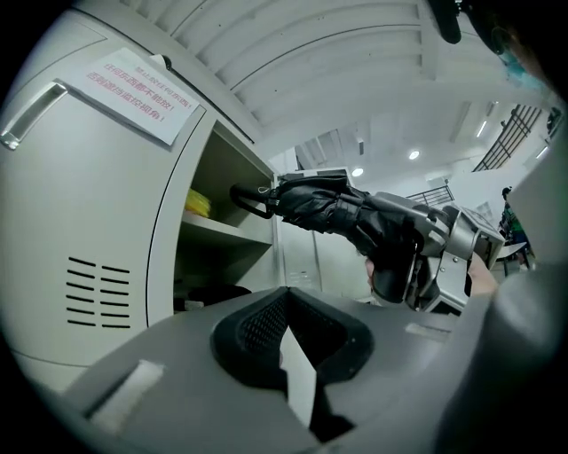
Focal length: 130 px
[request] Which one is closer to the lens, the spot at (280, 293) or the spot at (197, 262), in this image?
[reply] The spot at (280, 293), I think.
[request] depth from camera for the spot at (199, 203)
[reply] About 35 centimeters.
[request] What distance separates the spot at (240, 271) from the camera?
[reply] I'd estimate 44 centimeters.
